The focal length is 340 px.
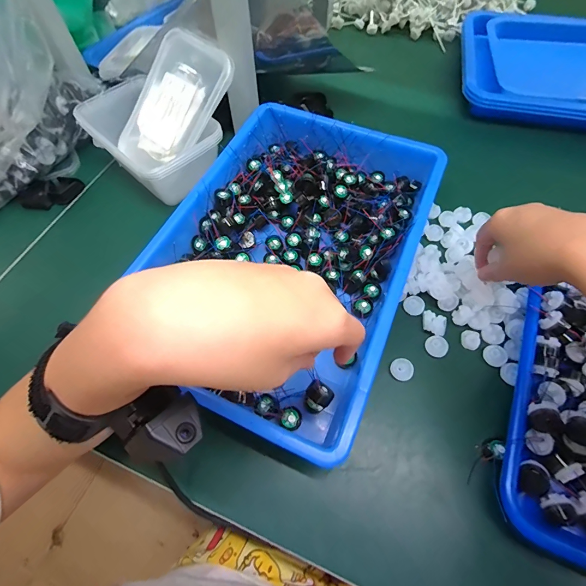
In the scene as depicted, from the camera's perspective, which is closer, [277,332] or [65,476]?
[277,332]

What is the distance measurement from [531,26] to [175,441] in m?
0.818

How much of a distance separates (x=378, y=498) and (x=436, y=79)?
0.631 metres

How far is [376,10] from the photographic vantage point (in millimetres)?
630

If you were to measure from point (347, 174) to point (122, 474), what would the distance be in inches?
40.44

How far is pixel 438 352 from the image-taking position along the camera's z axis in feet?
1.103

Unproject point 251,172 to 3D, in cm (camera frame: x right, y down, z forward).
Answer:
(-5.0, -14.8, 41.2)

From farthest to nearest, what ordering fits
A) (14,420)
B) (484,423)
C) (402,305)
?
(402,305) → (484,423) → (14,420)

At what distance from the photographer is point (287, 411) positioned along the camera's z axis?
11.97 inches

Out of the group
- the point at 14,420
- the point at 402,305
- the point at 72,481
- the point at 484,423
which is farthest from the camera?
the point at 72,481

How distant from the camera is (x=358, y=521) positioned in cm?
27.3

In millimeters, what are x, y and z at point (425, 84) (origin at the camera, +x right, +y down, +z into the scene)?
(221, -347, 560)

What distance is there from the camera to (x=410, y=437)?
310 mm

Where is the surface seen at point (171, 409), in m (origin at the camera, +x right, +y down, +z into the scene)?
(-0.072, 0.069, 0.201)

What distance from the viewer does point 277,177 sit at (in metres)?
0.396

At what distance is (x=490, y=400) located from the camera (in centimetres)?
32.2

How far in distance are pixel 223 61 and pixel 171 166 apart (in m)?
0.129

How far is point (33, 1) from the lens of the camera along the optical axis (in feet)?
1.476

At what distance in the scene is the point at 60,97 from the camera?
1.507ft

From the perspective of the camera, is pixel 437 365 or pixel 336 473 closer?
pixel 336 473

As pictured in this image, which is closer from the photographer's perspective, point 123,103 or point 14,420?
point 14,420

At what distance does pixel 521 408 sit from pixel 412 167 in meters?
0.285

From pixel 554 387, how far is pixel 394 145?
30.2 centimetres
